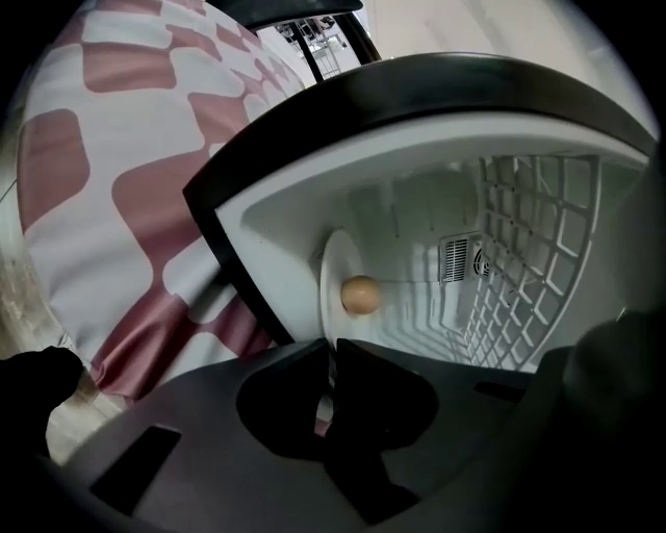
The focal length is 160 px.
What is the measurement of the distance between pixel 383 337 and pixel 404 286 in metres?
0.154

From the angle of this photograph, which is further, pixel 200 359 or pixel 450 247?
pixel 450 247

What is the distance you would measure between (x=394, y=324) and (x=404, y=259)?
0.176 meters

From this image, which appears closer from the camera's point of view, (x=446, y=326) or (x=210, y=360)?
(x=210, y=360)

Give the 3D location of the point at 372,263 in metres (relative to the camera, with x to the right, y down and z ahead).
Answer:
(0.074, -0.003, 0.290)

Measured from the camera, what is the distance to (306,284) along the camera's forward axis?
0.122 m

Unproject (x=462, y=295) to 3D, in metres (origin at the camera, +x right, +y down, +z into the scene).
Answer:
(0.274, 0.063, 0.274)

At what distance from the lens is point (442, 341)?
29.3 cm

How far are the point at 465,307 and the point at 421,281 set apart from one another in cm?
12.3

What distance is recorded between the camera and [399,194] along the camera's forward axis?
216 millimetres

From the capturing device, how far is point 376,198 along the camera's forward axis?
0.229 metres

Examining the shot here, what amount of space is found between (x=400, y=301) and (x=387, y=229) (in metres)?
0.163

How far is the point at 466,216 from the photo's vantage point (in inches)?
8.03

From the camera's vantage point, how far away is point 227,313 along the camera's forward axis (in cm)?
10.0

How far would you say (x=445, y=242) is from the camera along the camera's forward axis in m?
0.236

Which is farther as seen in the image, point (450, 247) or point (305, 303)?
point (450, 247)

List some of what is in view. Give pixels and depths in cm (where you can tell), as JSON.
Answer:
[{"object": "slotted vent", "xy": [462, 257], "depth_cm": 24.0}, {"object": "white plate", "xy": [328, 259]}, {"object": "brown egg", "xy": [360, 295], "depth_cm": 13.5}, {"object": "white wire shelf", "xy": [531, 238]}]

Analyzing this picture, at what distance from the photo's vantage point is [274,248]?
0.087m
